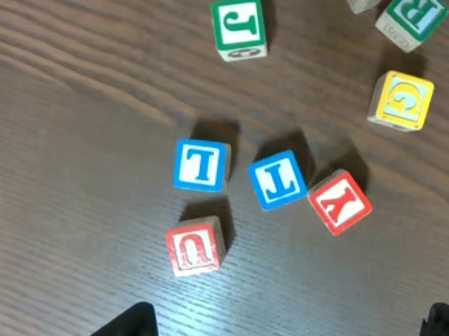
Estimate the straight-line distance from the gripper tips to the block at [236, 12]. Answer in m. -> roughly 0.209 m
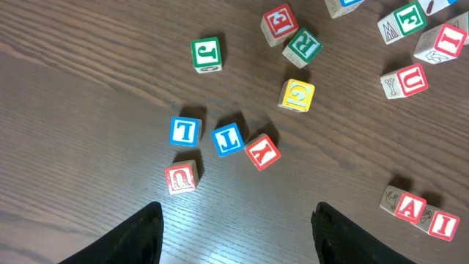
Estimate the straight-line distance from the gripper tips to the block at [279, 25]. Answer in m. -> roughly 0.225 m
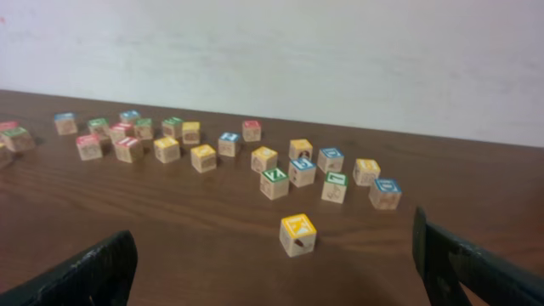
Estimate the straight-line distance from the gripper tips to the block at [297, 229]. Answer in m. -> roughly 0.211 m
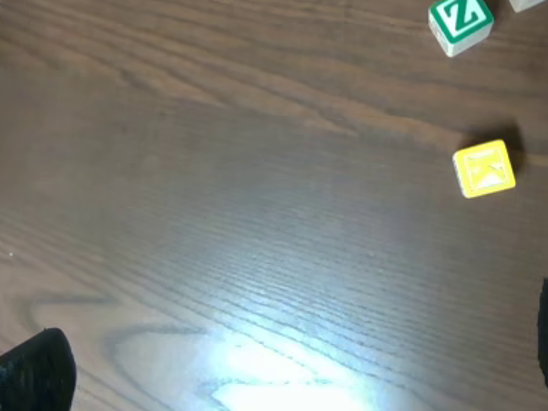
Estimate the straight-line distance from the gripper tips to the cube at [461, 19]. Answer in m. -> roughly 0.262 m
